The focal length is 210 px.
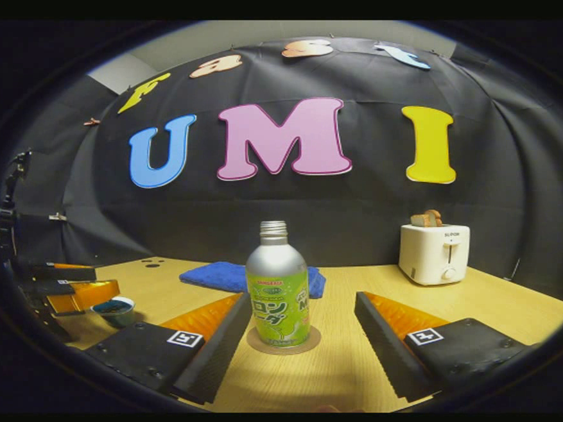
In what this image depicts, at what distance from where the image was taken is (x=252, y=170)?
563 millimetres

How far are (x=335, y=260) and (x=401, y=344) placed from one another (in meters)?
0.53

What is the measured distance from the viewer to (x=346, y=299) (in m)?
0.34

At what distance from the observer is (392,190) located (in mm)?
499

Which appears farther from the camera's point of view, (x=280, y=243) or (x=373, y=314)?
(x=280, y=243)

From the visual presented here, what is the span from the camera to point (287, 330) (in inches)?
7.52

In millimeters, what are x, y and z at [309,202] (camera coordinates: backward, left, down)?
(-550, -75, -25)

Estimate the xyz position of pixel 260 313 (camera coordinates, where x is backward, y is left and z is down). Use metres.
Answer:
(-0.194, 0.025, 0.125)

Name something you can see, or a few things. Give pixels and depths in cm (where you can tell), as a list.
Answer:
- coaster (284, 350): 19.2 cm
- bench (499, 306)
- water bottle (278, 287)

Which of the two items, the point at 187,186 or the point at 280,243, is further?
the point at 187,186

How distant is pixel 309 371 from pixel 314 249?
43.0cm

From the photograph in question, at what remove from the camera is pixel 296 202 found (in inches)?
21.88

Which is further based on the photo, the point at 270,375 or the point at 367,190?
the point at 367,190

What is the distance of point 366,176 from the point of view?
1.669 ft

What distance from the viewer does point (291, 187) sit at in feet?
1.81

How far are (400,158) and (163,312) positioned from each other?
693 millimetres

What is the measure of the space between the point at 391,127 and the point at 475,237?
1.621 feet

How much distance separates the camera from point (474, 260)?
442 mm
